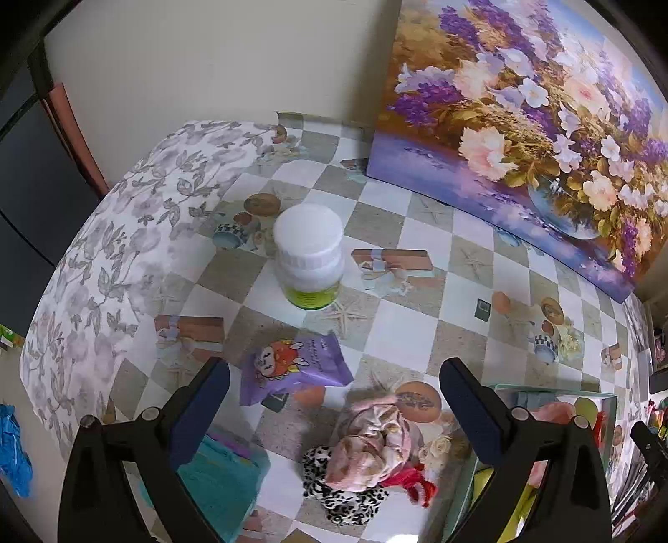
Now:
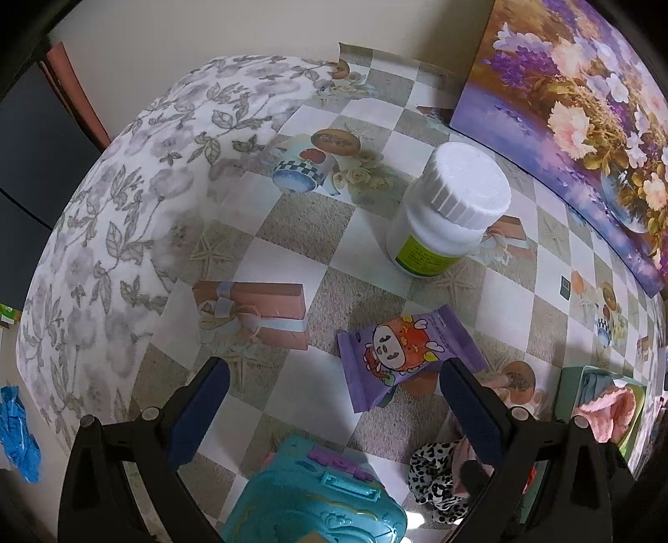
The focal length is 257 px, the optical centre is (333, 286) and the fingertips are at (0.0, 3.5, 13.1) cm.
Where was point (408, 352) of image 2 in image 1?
[278, 364]
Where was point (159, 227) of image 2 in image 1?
[135, 275]
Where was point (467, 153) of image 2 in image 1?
[300, 213]
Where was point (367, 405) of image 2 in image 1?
[249, 403]
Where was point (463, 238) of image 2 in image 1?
[310, 277]
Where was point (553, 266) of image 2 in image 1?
[467, 291]
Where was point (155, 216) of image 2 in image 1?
[133, 266]
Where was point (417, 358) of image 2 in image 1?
[283, 369]
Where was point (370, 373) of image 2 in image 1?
[256, 380]
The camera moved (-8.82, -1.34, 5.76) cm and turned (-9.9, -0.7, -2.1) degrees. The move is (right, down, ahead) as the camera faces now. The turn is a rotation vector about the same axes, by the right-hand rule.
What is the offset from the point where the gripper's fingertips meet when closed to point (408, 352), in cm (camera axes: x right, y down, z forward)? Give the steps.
Match in image 1: (278, 364)
Lens distortion: small
With the camera's turn undone = (278, 364) rotated by (9.9, 0.7, 2.1) degrees = (281, 315)
Parallax in x = 281 − 408 = -127 px
Pixels from centre = 281 − 333 = -52 px
Depth = (focal length × move right − pixels from centre × move ahead) ÷ parallax = (257 × (-8.82) − (-52) × 5.76) ÷ (-127) = (-2266.74 − (-299.52)) ÷ (-127) = -1967.22 ÷ (-127) = 15.5 cm
Right of the camera ≈ 4.8 cm
Down from the camera ≈ 4.2 cm
From the fingertips = (right, down, depth) − fingertips = (4.8, 4.2, 15.5) − (0.0, 3.5, 13.1) = (4.8, 0.7, 2.4) cm
Between the fingers? no
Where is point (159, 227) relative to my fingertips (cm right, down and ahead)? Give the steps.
Match in image 1: (135, 275)
Lens distortion: too large to triangulate
Depth by eye ≈ 20.7 cm
Right of the camera ≈ -17.2 cm
Down from the camera ≈ -5.8 cm
From the fingertips = (right, down, depth) − fingertips = (-17.2, -5.8, 20.7) − (0.0, 3.5, 13.1) = (-17.2, -9.3, 7.6) cm
Between the fingers? no
